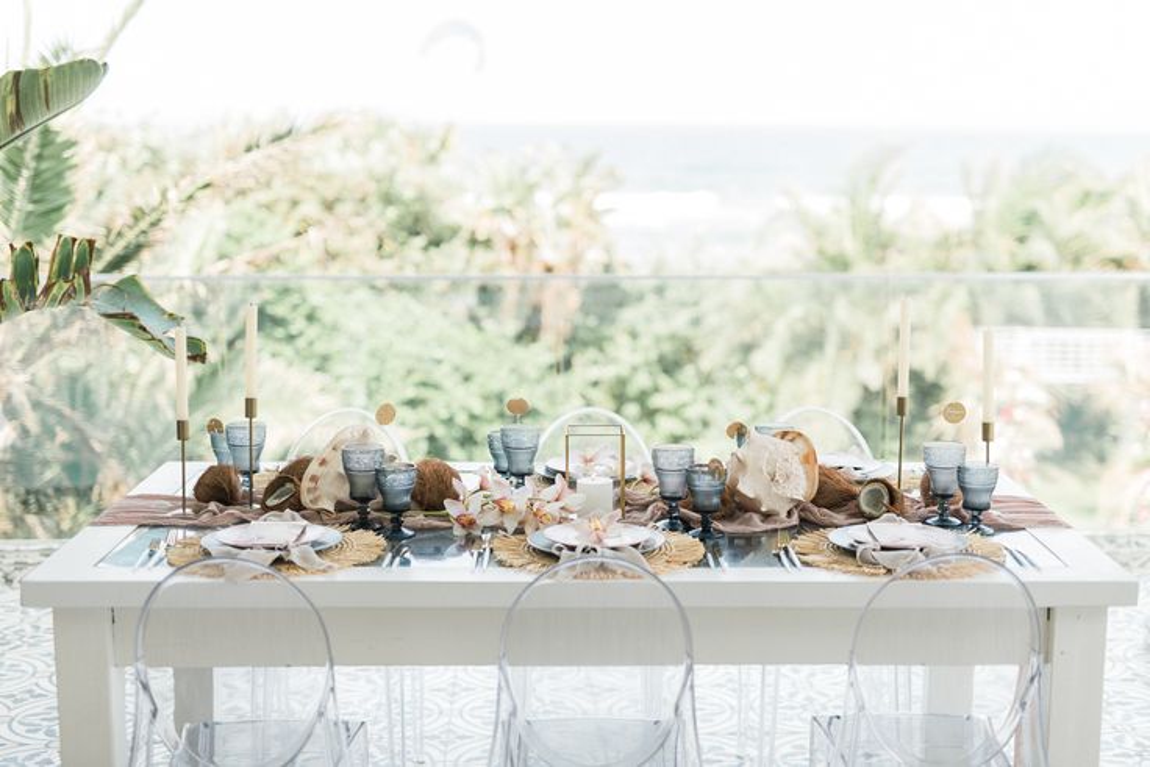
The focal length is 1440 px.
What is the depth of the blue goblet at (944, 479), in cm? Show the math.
Edge pixels: (944, 441), (944, 527)
Physical size ~ 15.1 cm
Apparent size = 527 - 441 = 86 px
Distance = focal length * physical size / apparent size = 1440 * 15.1 / 86 = 252.8 cm
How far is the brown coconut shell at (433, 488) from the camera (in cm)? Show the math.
Edge pixels: (436, 458), (436, 511)
Physical size ~ 9.6 cm
Apparent size = 511 - 458 = 53 px
Distance = focal length * physical size / apparent size = 1440 * 9.6 / 53 = 260.8 cm
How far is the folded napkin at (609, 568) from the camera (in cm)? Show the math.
Edge pixels: (558, 563), (647, 562)
Physical size ~ 13.9 cm
Apparent size = sqrt((647 - 558)**2 + (563 - 562)**2) = 89 px
Distance = focal length * physical size / apparent size = 1440 * 13.9 / 89 = 224.9 cm
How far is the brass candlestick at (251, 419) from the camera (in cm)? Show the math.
Edge pixels: (250, 395), (250, 506)
Physical size ~ 20.0 cm
Apparent size = 506 - 395 = 111 px
Distance = focal length * physical size / apparent size = 1440 * 20.0 / 111 = 259.5 cm
